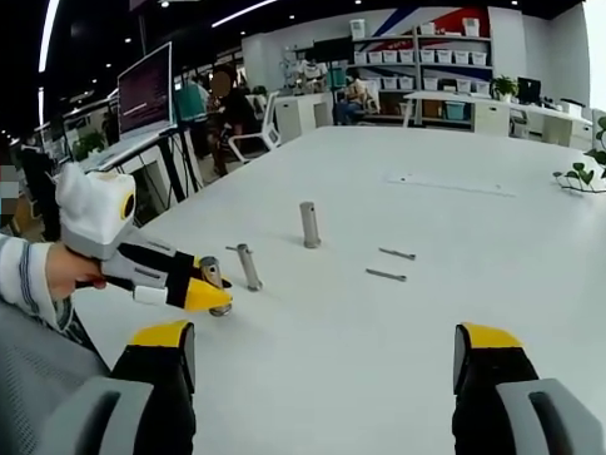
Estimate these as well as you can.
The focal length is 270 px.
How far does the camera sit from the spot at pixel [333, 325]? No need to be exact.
Maybe 257 mm.
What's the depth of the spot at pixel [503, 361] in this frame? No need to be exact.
Close to 86 mm.
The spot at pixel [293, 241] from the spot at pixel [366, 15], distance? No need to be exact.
Approximately 5829 mm.
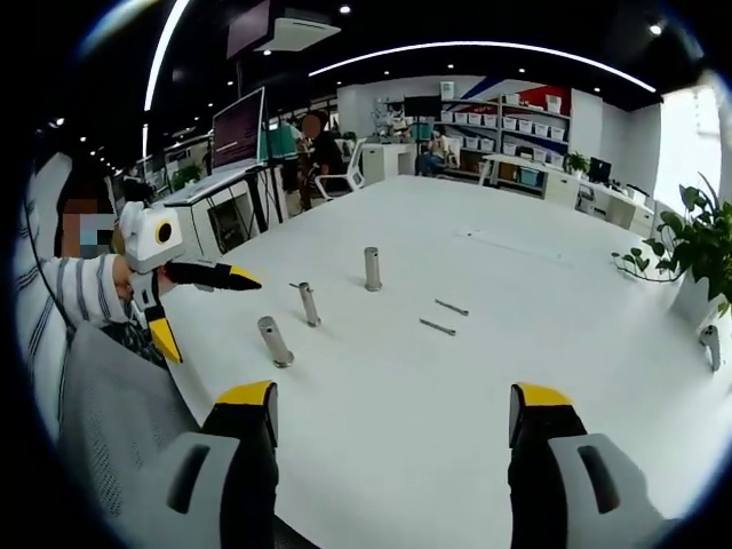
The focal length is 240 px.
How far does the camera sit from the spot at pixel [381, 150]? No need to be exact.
Maybe 3099 mm.
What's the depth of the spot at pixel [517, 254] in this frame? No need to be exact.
Close to 447 mm.
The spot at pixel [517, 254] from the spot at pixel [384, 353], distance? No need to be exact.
Approximately 358 mm.
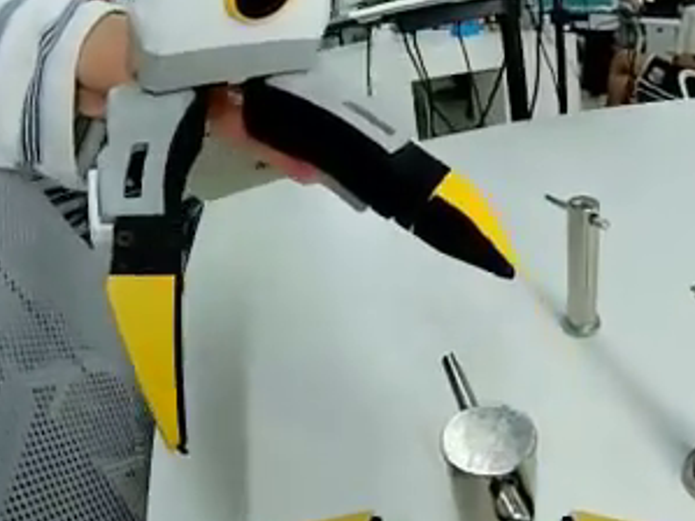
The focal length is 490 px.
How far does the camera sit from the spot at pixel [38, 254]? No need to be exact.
Maybe 243 mm.
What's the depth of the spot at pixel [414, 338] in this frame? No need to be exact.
Close to 229 mm.
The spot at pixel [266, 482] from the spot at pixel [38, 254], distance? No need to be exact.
Approximately 186 mm.
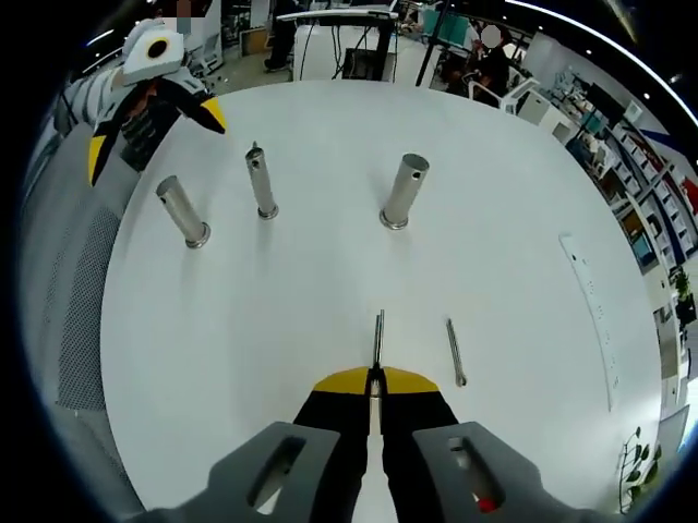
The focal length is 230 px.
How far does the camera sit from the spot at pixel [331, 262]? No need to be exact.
Maybe 171 mm.
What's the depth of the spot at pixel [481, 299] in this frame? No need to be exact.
Close to 177 mm.
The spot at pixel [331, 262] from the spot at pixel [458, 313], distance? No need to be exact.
Approximately 107 mm.
